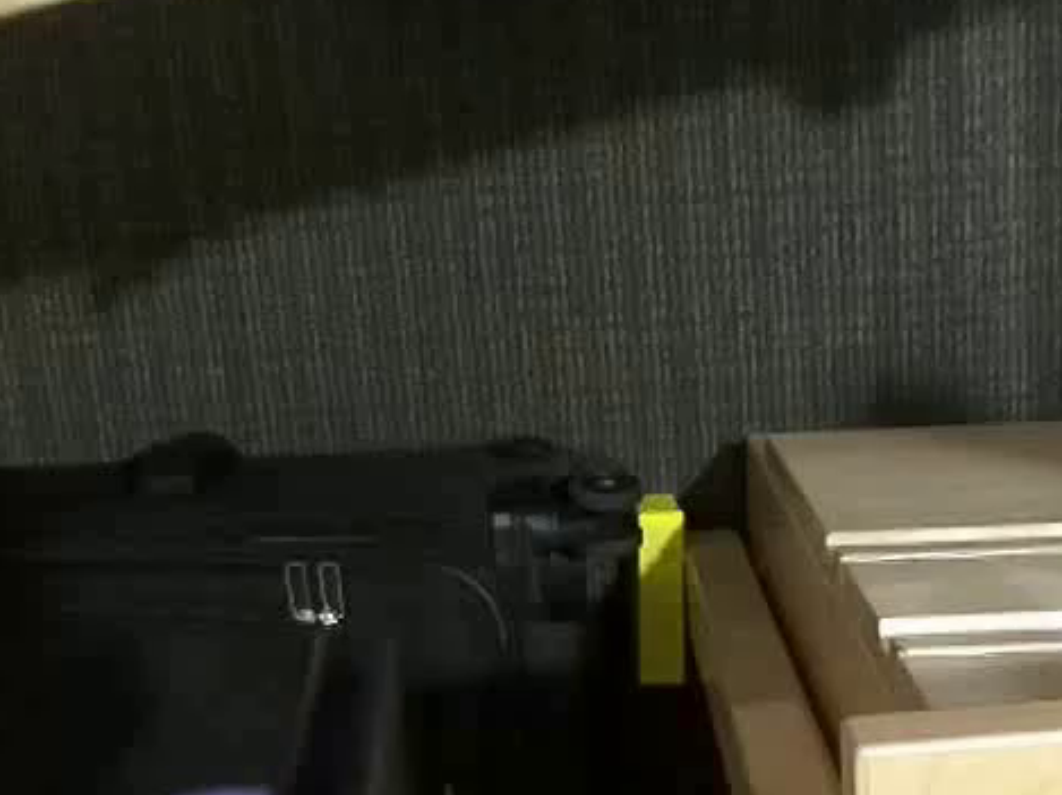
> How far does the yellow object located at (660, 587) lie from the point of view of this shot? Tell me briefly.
117.4 centimetres or so.
